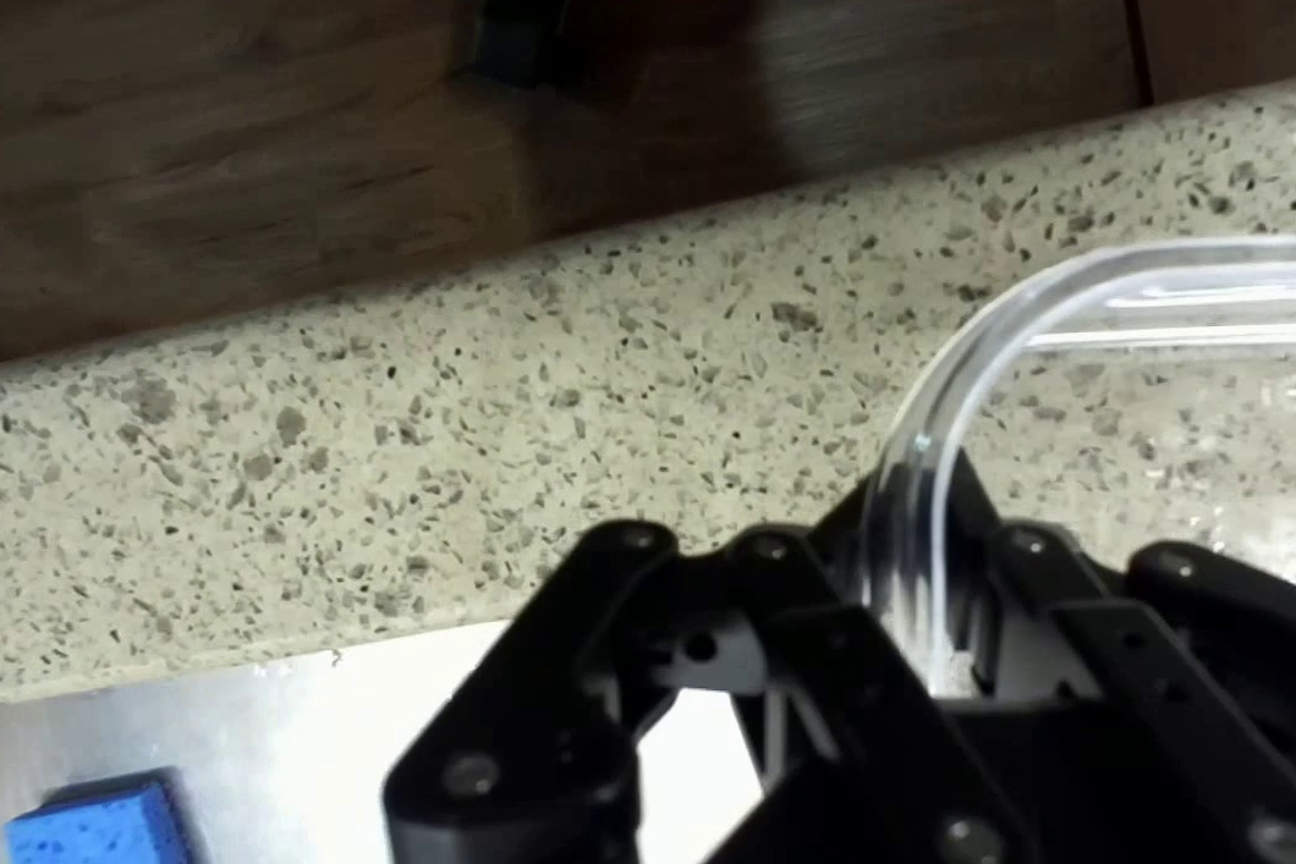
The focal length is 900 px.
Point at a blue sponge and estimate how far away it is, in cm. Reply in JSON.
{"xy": [100, 827], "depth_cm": 42.0}
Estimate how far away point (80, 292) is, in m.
1.176
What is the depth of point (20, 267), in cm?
118.4
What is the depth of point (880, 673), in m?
0.093
